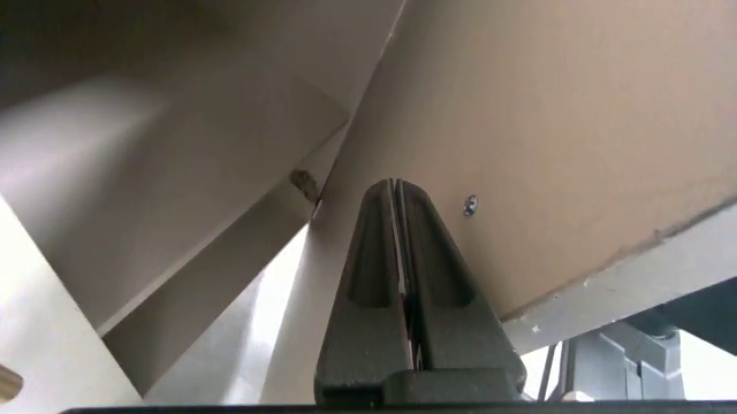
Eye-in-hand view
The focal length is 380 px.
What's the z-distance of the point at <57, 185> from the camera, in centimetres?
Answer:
31.4cm
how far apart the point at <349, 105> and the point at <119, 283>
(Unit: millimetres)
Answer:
346mm
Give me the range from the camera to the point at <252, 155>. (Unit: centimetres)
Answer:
41.2cm
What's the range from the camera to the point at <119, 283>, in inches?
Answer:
11.5in
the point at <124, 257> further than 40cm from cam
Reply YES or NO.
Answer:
NO
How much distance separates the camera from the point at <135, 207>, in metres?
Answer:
0.330m
